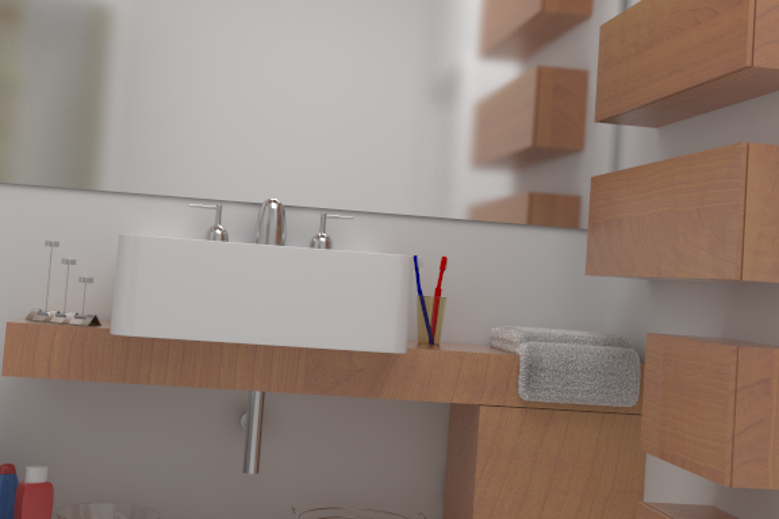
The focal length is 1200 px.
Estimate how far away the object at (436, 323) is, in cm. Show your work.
Endpoints: (433, 296), (426, 347)
Actual size ≈ 13.1 cm
Size in pixels = √((433 − 426)² + (347 − 296)²) = 51 px
Distance from the camera = focal length × actual size ÷ size in pixels = 1200 × 13.1 ÷ 51 = 308.2 cm
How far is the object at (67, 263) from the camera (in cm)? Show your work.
Endpoints: (58, 242), (58, 323)
Actual size ≈ 19.7 cm
Size in pixels = 323 − 242 = 81 px
Distance from the camera = focal length × actual size ÷ size in pixels = 1200 × 19.7 ÷ 81 = 291.9 cm
